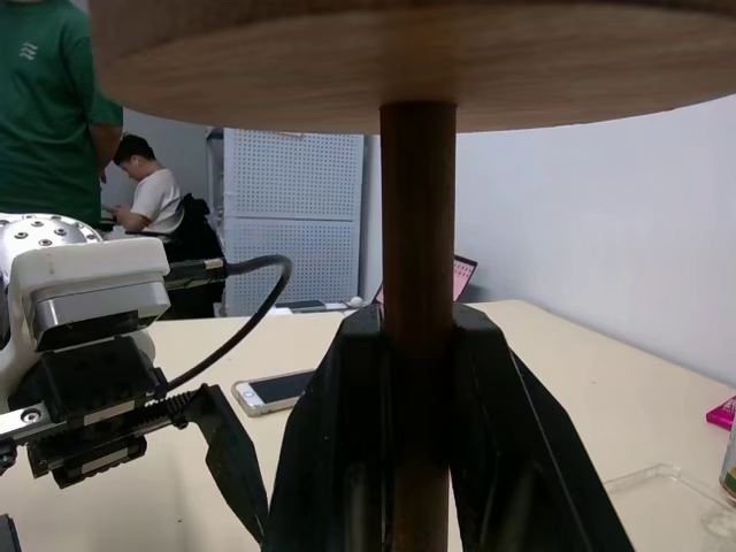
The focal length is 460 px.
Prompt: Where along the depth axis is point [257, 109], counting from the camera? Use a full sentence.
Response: Relative to the camera, point [257, 109] sits at a depth of 8cm.

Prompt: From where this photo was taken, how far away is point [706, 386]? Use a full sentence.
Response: Seen from the camera, point [706, 386] lies at a depth of 56cm.

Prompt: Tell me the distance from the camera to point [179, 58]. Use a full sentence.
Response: As far as I can tell, point [179, 58] is 5cm from the camera.

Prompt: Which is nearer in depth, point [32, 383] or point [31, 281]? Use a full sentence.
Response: Of point [32, 383] and point [31, 281], the shallower in depth is point [31, 281].

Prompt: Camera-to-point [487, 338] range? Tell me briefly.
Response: Point [487, 338] lies at roughly 8cm from the camera.

